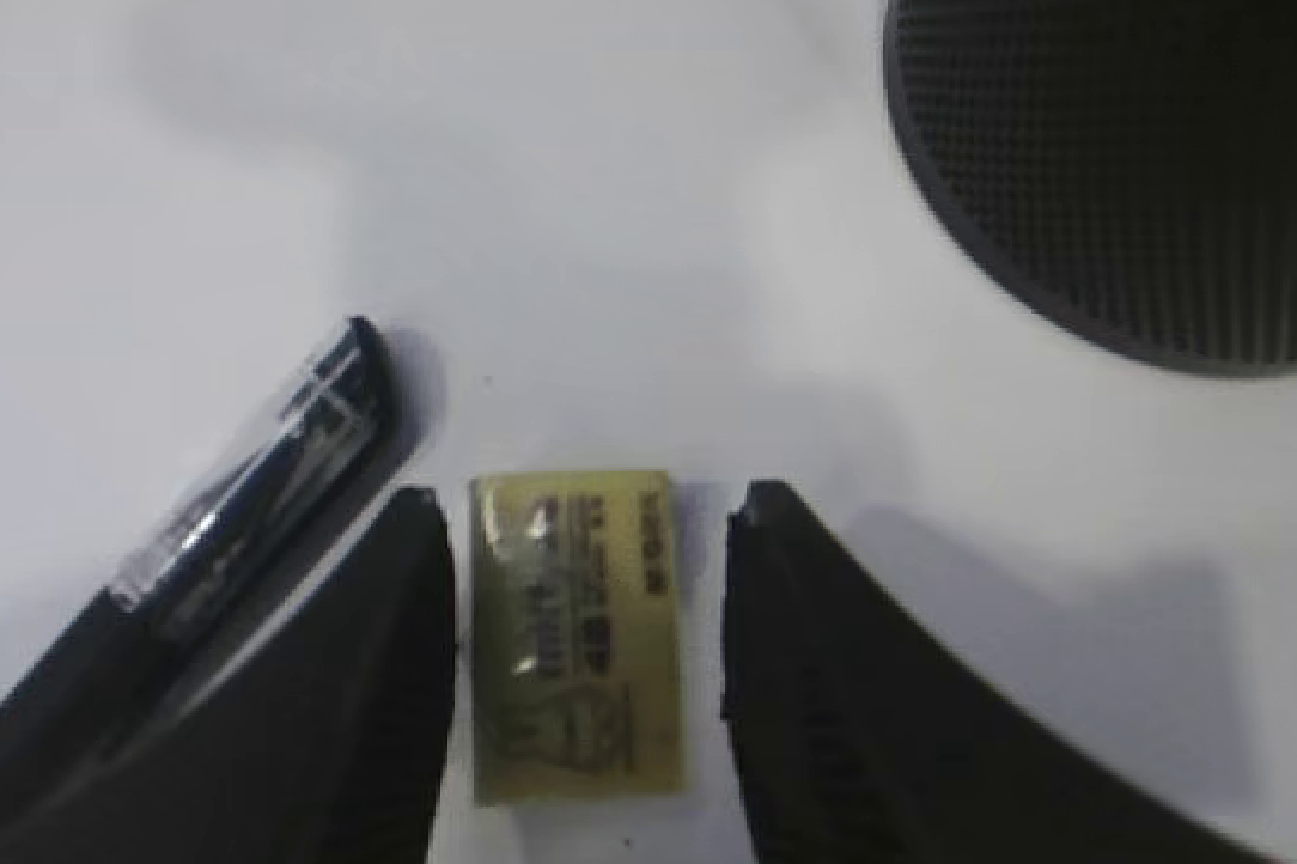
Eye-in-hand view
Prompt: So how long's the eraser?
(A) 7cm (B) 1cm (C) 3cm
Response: C

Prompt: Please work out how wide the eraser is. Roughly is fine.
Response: 2cm

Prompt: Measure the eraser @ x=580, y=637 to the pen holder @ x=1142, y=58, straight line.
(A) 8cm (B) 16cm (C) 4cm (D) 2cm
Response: A

